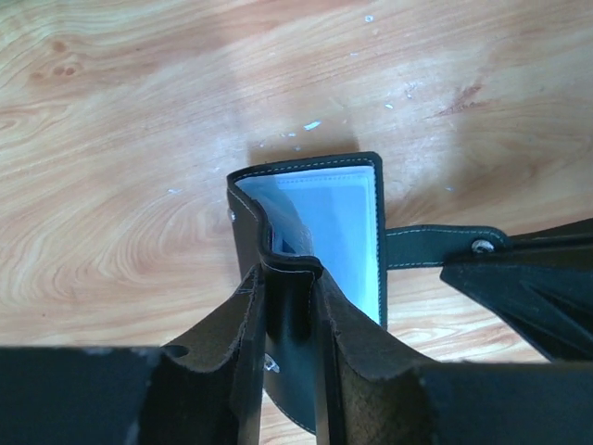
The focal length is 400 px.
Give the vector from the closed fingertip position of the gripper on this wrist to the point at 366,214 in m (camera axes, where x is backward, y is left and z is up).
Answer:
(-0.034, -0.034, 0.022)

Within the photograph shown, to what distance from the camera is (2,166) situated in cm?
20.7

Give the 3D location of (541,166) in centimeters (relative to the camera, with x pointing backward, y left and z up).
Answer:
(-20.5, -12.5, 2.9)

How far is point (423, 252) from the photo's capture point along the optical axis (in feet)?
0.632

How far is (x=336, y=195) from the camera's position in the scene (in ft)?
0.591

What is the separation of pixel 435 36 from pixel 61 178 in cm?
19.9

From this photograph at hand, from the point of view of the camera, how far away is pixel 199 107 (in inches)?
7.73

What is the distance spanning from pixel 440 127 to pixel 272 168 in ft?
0.287

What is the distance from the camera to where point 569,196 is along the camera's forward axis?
0.210 metres

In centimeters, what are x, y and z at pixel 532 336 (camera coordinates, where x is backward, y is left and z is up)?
(-16.8, -10.0, -4.8)

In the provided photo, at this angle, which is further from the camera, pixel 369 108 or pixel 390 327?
pixel 390 327

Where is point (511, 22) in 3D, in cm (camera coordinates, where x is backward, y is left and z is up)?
(-18.3, -9.8, 9.1)

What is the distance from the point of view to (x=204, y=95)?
19.4cm

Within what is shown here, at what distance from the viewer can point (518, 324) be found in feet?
0.565

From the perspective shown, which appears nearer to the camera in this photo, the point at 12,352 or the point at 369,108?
the point at 12,352

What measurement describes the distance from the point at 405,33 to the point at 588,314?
14.0 centimetres

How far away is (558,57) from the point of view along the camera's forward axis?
18.7cm

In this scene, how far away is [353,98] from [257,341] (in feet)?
0.470

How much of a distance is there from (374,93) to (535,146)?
0.086 meters

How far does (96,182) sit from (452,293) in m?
0.206

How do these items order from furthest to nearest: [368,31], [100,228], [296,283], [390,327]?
[390,327], [100,228], [368,31], [296,283]

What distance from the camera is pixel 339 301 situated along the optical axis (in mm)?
107

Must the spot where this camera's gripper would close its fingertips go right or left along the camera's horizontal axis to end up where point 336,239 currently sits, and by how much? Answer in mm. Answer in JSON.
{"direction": "right", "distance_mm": 21}

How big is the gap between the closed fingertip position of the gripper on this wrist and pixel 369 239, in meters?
0.055

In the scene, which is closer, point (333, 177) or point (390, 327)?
point (333, 177)

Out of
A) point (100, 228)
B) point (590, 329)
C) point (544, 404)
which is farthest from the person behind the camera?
point (100, 228)

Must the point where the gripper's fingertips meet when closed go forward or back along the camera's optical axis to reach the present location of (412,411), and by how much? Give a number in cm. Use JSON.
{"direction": "back", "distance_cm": 11.4}
